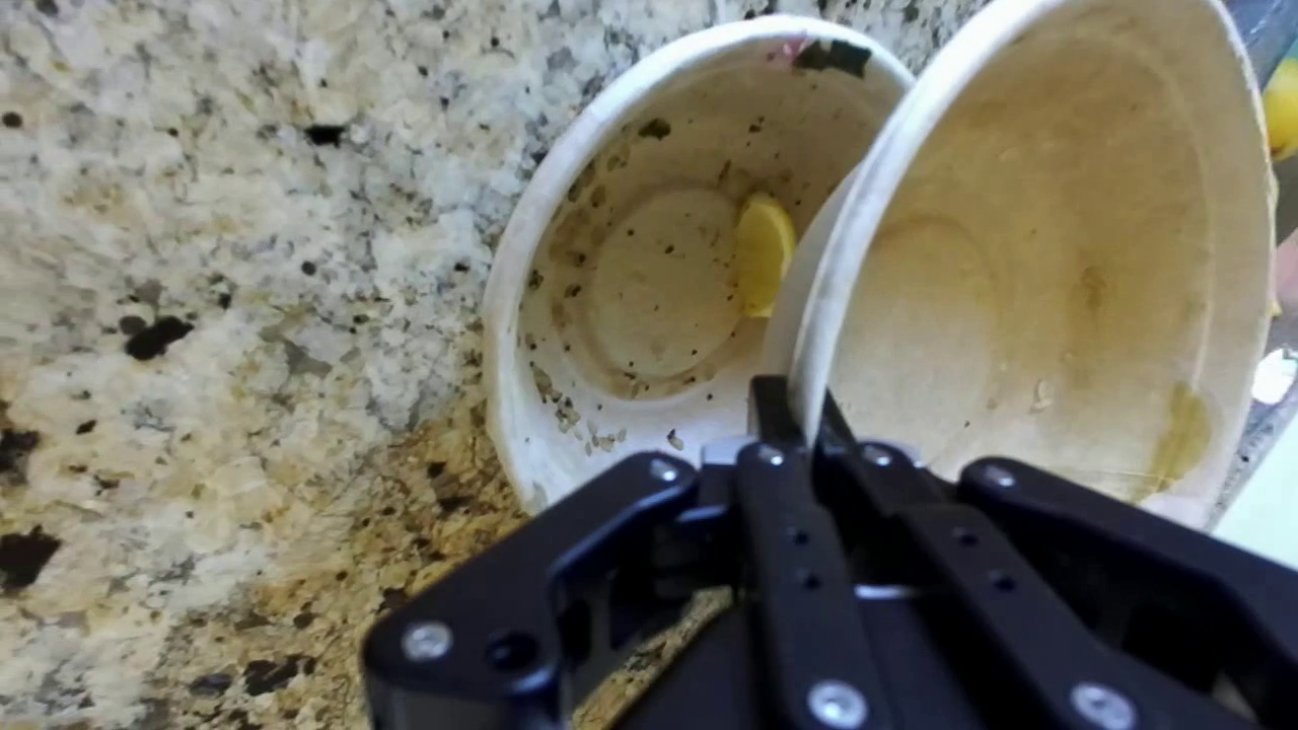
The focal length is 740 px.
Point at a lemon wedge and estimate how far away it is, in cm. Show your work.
Location: (763, 254)
Edge pixels: (765, 194), (765, 318)
Apparent size = 318 − 194 = 124 px
Real size ≈ 5.4 cm
Distance = focal length × real size ÷ apparent size = 740 × 5.4 ÷ 124 = 32.2 cm
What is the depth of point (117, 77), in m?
0.193
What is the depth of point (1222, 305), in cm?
22.0
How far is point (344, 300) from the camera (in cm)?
24.4
